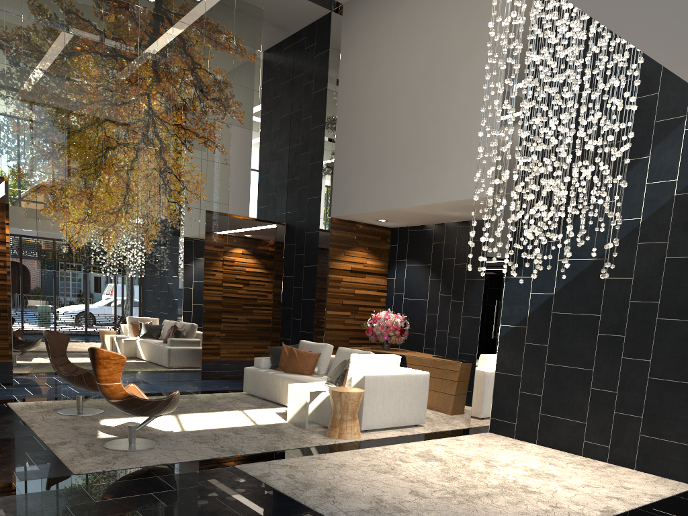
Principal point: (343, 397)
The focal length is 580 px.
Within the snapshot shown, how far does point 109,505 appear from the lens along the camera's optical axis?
3.85 m

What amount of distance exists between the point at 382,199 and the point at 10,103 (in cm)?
477

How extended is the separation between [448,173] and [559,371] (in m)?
2.95

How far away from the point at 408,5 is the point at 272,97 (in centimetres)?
292

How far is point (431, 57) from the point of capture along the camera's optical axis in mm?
7478

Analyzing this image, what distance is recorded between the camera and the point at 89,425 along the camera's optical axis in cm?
603

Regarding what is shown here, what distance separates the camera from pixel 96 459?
482 cm

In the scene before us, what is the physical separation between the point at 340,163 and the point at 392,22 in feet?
6.50

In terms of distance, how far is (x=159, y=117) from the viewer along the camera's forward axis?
25.8ft

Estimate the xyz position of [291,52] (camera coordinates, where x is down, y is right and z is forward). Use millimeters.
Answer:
(-5900, -890, 9904)

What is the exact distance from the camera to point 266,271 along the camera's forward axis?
1354 cm

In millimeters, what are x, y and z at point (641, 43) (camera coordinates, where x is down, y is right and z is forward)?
(-1774, 1494, 2905)

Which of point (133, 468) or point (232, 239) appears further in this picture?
point (232, 239)

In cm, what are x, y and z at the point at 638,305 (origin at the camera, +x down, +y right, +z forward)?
(-88, 283, 556)

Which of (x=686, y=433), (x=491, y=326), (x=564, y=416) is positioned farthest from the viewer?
(x=491, y=326)

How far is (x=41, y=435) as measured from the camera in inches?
217

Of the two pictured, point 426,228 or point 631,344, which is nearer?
point 631,344

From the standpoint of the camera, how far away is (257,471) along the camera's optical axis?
4783 millimetres

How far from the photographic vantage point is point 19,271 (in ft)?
26.1

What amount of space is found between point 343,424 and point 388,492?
5.85 feet

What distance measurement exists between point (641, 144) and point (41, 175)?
22.1 feet

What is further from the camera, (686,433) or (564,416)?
(564,416)

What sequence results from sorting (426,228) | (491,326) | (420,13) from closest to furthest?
(491,326) → (420,13) → (426,228)
